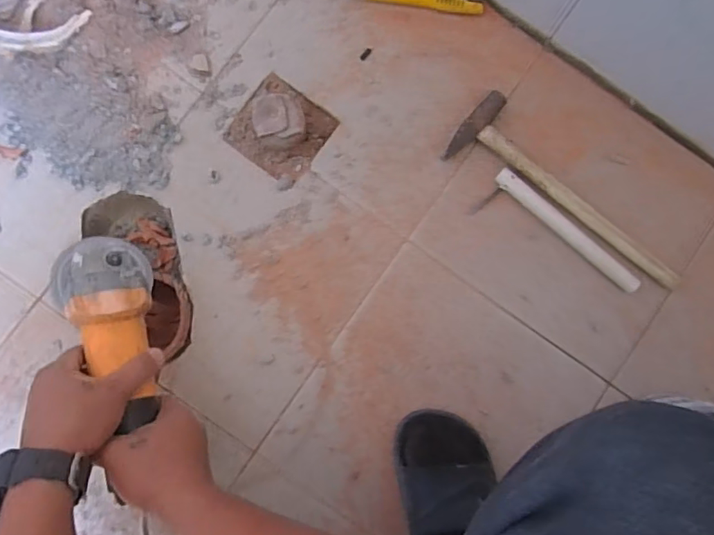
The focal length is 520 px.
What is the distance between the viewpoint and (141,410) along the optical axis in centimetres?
49.6

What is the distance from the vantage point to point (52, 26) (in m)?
0.617

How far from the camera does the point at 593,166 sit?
0.626 meters

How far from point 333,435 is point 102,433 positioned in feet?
0.809

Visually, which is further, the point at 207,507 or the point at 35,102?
the point at 35,102

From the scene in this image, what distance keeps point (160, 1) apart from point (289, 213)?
298 mm

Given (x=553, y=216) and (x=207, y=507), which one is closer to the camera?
(x=207, y=507)

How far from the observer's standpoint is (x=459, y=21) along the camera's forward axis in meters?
0.642

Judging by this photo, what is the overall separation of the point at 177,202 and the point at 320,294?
0.647 feet

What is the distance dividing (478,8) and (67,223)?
550 mm

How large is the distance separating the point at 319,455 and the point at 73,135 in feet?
1.526

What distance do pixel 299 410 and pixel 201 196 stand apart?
0.895 feet

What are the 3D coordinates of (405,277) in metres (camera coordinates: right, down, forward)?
(0.059, 0.012, 0.610)

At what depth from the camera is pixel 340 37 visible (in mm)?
640

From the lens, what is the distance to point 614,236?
1.973 ft

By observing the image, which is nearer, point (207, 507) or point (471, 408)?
point (207, 507)

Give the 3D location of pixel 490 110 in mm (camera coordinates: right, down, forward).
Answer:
(160, -187, 610)

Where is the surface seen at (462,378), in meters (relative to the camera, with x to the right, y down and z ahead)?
(0.126, 0.132, 0.607)

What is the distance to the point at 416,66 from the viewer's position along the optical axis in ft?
2.087

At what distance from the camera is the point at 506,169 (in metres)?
0.604

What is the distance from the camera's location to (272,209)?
2.035ft
